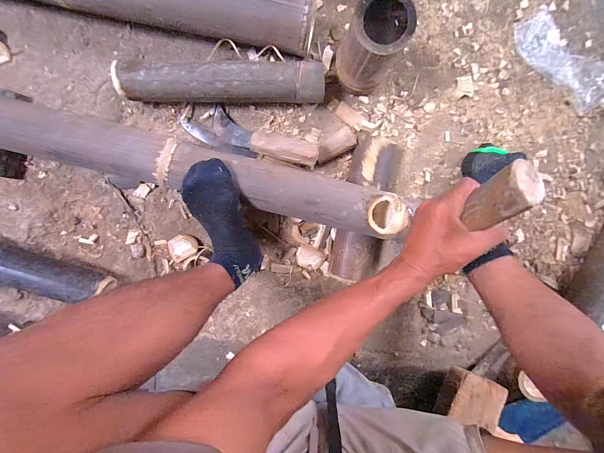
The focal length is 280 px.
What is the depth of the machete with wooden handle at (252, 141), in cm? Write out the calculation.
Edges: (184, 112), (315, 163)
Physical size ≈ 26.6 cm
Apparent size = √((315 − 184)² + (163 − 112)²) = 141 px
Distance = focal length × physical size / apparent size = 280 × 26.6 / 141 = 52.8 cm
